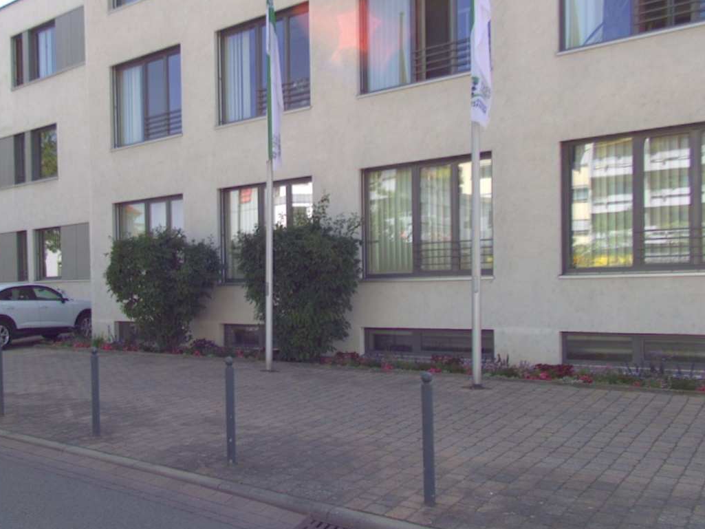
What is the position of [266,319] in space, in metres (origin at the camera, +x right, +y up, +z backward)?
(-1.48, -0.91, -11.71)

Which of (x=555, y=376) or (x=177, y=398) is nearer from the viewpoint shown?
(x=177, y=398)

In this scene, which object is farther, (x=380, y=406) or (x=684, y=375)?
(x=684, y=375)

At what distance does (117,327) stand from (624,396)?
11327 millimetres

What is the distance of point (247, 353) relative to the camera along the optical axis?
13.5m

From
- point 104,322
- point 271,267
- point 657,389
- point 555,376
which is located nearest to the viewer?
point 657,389

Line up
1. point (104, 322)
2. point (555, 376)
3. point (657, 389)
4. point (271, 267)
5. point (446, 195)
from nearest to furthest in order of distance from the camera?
point (657, 389) < point (555, 376) < point (271, 267) < point (446, 195) < point (104, 322)

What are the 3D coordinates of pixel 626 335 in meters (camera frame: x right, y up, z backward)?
(3.85, -1.01, -10.73)

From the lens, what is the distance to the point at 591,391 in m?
8.96

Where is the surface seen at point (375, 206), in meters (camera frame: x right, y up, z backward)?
(0.39, 1.04, -13.07)

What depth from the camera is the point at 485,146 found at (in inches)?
456

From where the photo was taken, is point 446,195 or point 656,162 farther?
point 446,195

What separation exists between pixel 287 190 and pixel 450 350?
14.2 feet

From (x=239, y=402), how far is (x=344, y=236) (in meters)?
4.64

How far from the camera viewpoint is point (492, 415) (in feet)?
25.2

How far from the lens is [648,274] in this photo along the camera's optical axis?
10.5 meters

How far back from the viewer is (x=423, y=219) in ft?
41.2

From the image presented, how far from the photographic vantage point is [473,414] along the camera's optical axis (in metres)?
7.83

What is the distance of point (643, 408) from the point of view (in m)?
8.07

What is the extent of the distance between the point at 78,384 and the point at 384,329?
17.8 ft

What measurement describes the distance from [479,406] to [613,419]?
4.83ft

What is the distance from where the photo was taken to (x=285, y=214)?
11299 millimetres

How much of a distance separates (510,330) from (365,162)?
376 cm
